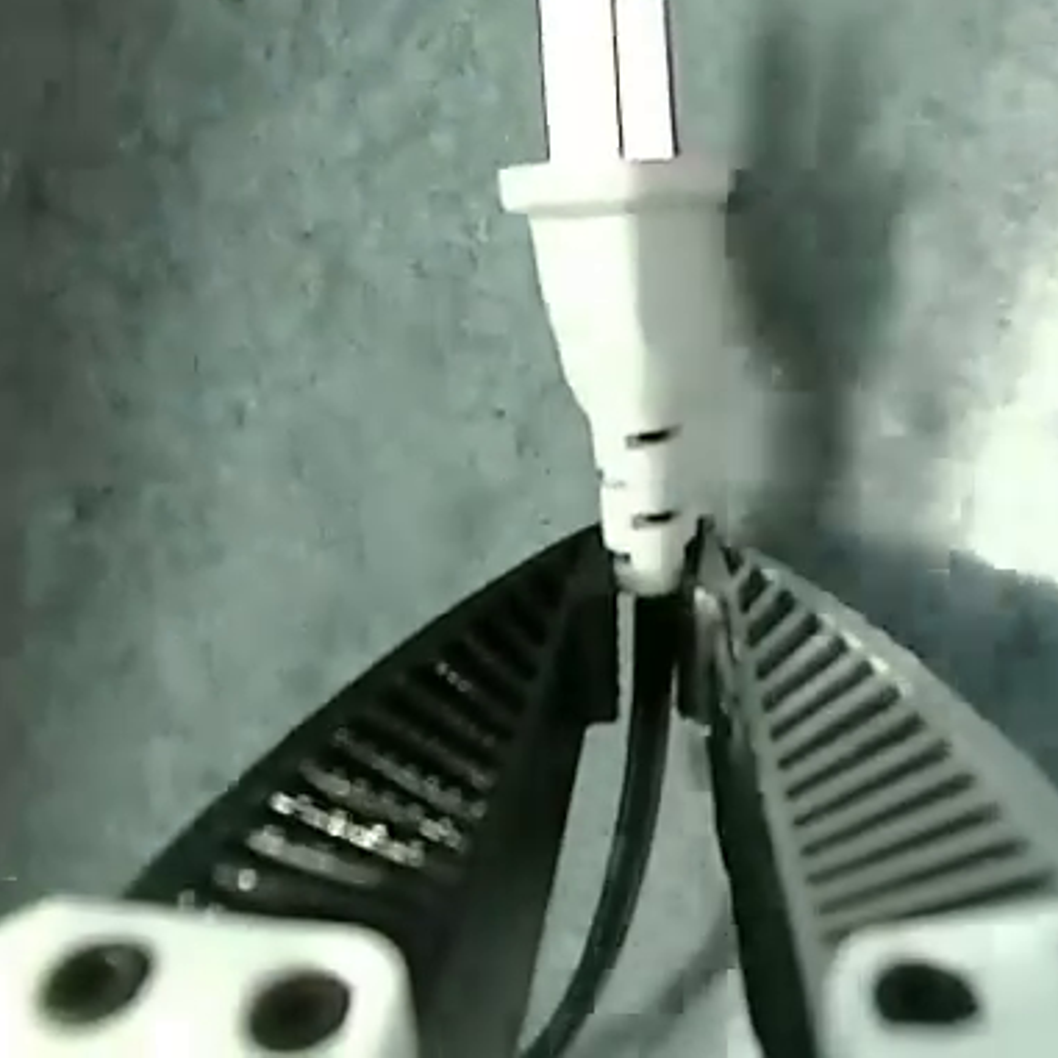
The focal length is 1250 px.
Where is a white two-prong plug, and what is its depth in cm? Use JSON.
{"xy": [623, 281], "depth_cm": 11.0}
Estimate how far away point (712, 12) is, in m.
0.127
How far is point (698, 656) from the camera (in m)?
0.116
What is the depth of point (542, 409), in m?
0.142
